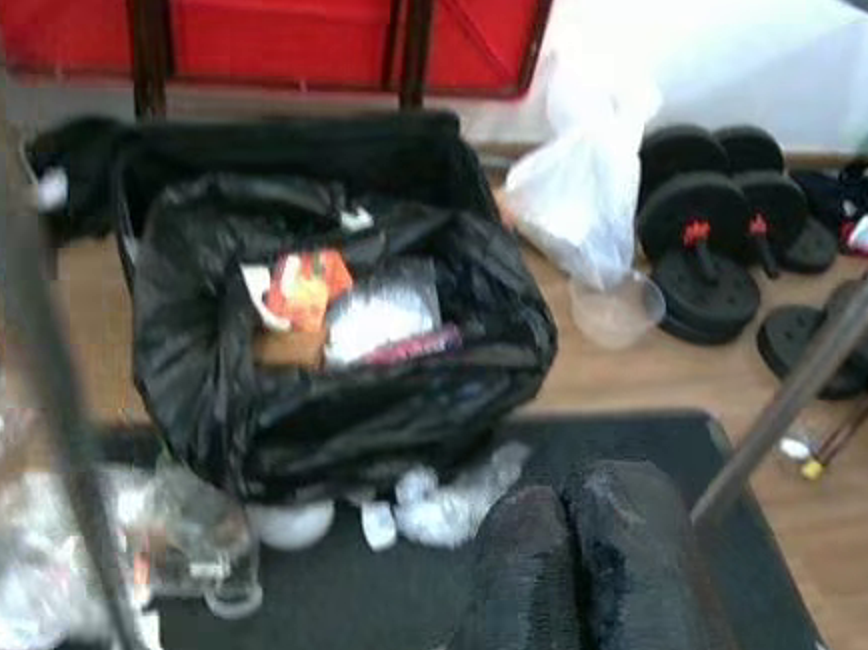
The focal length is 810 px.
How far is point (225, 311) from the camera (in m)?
0.92
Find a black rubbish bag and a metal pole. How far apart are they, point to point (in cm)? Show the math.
Black rubbish bag: pixel (275, 435), depth ~ 91.6 cm
Metal pole: pixel (845, 331), depth ~ 51.6 cm
Offset in the image plane ~ 50.7 cm
Depth offset = 91.6 - 51.6 = 40.0 cm
Distance = sqrt(offset in the image plane**2 + depth offset**2) = sqrt(50.7**2 + 40.0**2) = 64.6 cm
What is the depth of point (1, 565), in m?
0.83
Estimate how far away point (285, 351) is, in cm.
101.2
